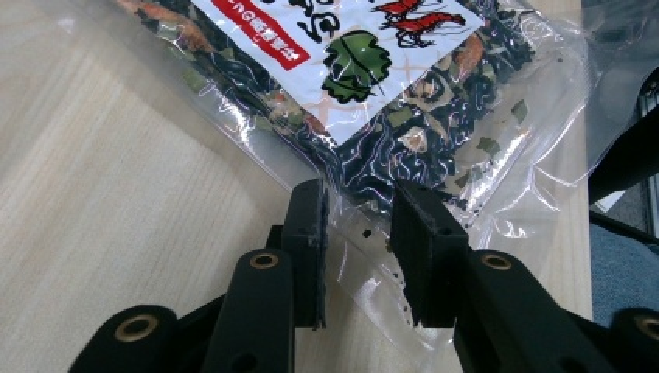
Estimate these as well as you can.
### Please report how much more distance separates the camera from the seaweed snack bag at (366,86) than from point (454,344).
approximately 54 millimeters

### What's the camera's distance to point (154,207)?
approximately 116 millimeters

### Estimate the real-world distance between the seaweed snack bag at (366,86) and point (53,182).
approximately 115 millimeters

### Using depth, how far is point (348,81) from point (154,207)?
approximately 84 millimeters

